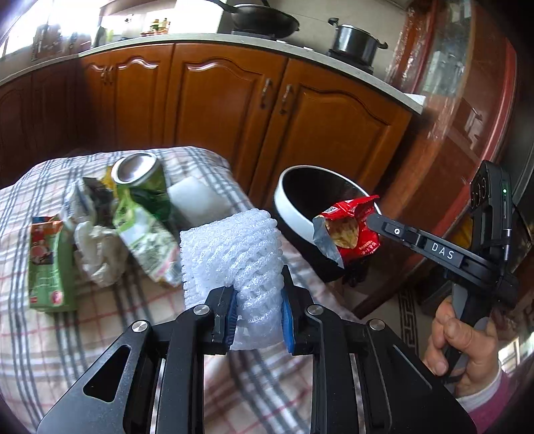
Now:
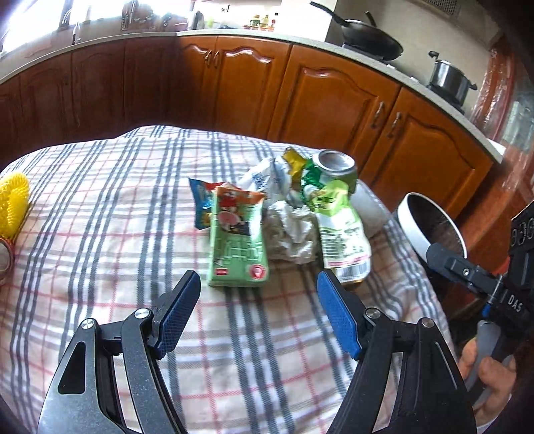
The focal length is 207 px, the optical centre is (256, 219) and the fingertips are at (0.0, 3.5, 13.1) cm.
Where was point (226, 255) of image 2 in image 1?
[36, 285]
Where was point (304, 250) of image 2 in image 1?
[98, 271]
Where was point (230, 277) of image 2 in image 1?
[40, 304]
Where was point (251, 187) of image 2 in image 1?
[64, 216]
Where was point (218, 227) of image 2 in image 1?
[30, 261]
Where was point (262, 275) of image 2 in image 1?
[60, 300]
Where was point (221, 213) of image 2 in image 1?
[33, 248]
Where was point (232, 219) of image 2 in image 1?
[40, 251]
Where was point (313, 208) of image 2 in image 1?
[117, 223]
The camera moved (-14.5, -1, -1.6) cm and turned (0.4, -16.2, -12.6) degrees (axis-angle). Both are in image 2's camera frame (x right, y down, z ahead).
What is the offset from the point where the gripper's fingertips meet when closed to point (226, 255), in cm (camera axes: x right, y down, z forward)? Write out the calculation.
Same point in image 1: (36, 285)
Lens distortion: too large to triangulate
Estimated depth ~ 15.9 cm
Right of the camera ~ -2.4 cm
Down from the camera ~ 2.9 cm
From the fingertips = (right, down, depth) - fingertips = (-2.4, 2.9, 15.9) - (0.0, 3.5, 13.1) = (-2.4, -0.6, 2.8) cm
If I closed now, would that point be between the fingertips? no
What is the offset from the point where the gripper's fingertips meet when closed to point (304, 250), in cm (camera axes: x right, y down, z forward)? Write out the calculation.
Same point in image 1: (98, 271)
Lens distortion: too large to triangulate
Estimated depth ~ 18.4 cm
Right of the camera ~ 4.4 cm
Down from the camera ~ 2.9 cm
From the fingertips = (right, down, depth) - fingertips = (4.4, 2.9, 18.4) - (0.0, 3.5, 13.1) = (4.4, -0.6, 5.3) cm
If I closed now, would that point be between the fingertips? no
